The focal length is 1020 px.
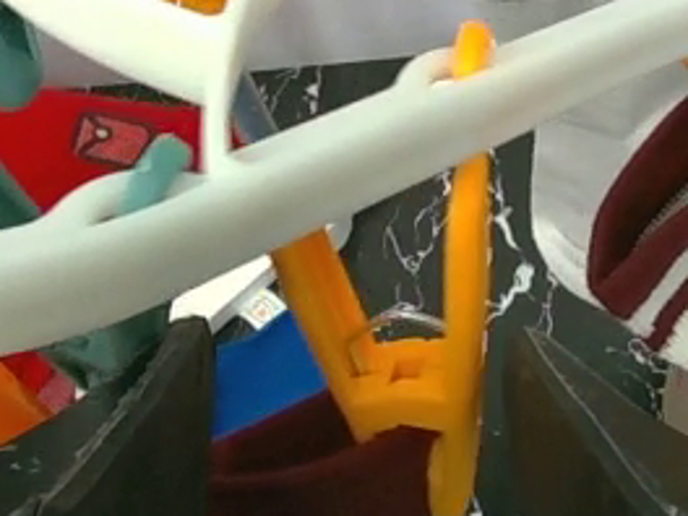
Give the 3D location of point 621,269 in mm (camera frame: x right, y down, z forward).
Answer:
(64, 3, 236)

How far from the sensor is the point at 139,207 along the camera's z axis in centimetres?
10.6

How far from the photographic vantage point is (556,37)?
0.435 ft

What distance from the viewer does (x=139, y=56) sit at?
12.0cm

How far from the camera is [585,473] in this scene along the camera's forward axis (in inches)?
3.68

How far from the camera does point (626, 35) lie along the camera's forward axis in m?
0.137

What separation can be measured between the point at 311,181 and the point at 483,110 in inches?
1.01

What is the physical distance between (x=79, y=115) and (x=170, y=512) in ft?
1.901

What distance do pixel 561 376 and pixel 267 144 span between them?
4.3cm

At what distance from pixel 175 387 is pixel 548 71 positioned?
0.199 ft

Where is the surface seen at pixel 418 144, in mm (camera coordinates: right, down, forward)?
(9, -13, 121)

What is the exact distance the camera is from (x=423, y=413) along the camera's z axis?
14.3 centimetres

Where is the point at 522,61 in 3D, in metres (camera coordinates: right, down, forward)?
(0.023, -0.025, 0.129)

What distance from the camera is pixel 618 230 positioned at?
0.779ft

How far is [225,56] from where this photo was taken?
116 mm

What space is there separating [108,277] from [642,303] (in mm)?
166

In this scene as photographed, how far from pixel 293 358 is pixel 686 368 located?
1.341ft

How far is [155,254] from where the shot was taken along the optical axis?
4.07 inches
